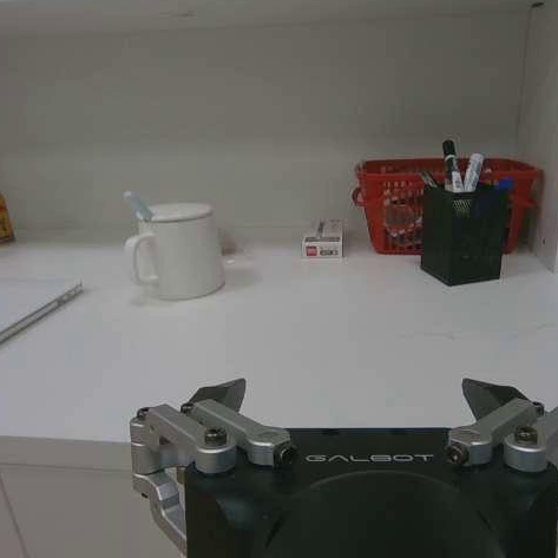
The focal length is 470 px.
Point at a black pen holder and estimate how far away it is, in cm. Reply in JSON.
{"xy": [463, 230], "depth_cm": 52.3}
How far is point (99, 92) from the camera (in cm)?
77.8
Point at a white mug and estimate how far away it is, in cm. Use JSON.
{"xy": [179, 248], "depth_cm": 50.2}
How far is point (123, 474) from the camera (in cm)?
30.7
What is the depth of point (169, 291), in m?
0.515
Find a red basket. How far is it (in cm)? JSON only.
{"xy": [391, 198], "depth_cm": 61.3}
